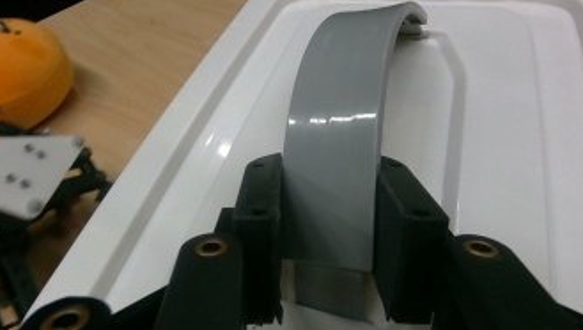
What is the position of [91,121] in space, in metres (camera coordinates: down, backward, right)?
(-0.046, -0.403, -0.212)

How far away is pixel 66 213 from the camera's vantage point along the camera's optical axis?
324mm

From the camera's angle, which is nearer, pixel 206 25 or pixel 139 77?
pixel 139 77

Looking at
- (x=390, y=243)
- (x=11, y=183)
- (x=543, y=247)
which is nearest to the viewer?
(x=390, y=243)

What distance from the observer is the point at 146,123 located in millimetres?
401

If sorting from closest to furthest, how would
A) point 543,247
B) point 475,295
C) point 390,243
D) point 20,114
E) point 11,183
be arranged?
point 475,295, point 390,243, point 543,247, point 11,183, point 20,114

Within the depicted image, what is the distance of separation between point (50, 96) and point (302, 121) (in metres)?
0.37

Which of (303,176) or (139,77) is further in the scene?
(139,77)

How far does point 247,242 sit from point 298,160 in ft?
0.10

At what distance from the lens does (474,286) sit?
62 mm

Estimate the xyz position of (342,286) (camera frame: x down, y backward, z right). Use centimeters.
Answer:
(3.1, -9.7, 1.3)

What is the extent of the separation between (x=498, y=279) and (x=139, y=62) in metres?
0.49

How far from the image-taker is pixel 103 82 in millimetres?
448

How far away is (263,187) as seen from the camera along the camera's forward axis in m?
0.09

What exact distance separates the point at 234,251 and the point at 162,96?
1.298 feet

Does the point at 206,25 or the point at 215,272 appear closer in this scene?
the point at 215,272

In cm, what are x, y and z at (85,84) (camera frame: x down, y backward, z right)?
(-9.4, -44.5, -24.0)

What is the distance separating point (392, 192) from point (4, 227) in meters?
0.24

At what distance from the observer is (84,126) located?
399 mm

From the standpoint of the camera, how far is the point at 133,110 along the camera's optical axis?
1.357 ft

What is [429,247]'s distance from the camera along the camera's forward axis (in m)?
0.07

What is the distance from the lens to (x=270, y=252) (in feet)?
0.25

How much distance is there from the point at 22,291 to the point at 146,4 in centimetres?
47.5
